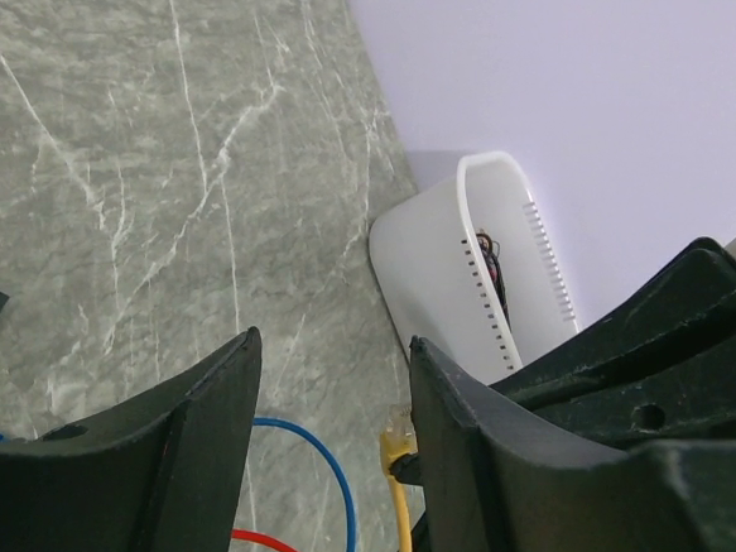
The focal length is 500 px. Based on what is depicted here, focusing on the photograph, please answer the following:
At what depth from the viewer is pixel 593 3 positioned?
0.622 meters

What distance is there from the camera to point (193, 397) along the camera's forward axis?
9.1 cm

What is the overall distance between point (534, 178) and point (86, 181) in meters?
0.572

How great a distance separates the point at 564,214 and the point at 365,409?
1.317ft

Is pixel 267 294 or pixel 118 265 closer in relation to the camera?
pixel 118 265

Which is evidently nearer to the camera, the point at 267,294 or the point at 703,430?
the point at 703,430

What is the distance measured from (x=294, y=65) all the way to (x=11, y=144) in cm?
35.7

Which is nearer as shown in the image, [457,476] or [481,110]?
[457,476]

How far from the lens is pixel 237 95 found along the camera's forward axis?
0.499 m

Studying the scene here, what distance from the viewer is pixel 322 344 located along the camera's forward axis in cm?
49.9

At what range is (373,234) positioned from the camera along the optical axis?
612 mm

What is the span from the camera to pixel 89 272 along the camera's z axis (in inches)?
13.04

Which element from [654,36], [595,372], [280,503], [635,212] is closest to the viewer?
[595,372]

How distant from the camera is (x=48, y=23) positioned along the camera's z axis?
1.169ft

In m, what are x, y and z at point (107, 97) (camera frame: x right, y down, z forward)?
(-0.203, -0.139, 0.379)

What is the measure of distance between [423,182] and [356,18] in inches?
10.61

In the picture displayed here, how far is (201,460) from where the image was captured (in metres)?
0.093

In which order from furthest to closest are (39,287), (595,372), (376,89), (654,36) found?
(376,89) → (654,36) → (39,287) → (595,372)

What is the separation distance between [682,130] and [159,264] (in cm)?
61.3

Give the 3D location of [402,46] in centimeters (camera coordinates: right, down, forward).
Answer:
(5.2, -35.0, 75.8)

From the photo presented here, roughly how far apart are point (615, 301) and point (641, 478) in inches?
28.84

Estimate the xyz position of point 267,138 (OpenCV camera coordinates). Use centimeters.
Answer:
(-10.6, -14.4, 51.7)

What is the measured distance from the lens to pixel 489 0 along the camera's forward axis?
2.234 ft
